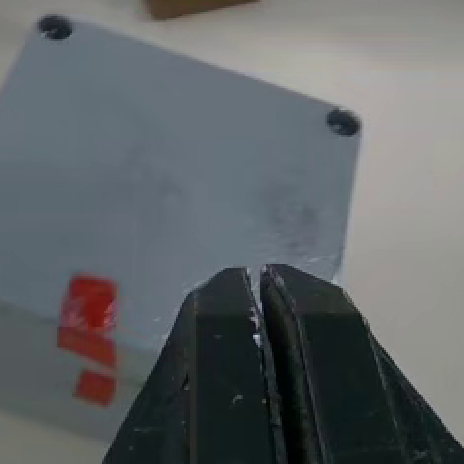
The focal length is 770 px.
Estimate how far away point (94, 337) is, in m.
0.136
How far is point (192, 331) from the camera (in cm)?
7.6
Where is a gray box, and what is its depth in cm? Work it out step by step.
Pixel: (132, 169)
Endpoints: (72, 427), (193, 61)
Size in pixels = √((193 - 72)² + (427 - 61)²) = 385 px
Real size ≈ 8.5 cm
Depth = focal length × real size / size in pixels = 770 × 8.5 / 385 = 17.0 cm
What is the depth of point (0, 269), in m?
0.138
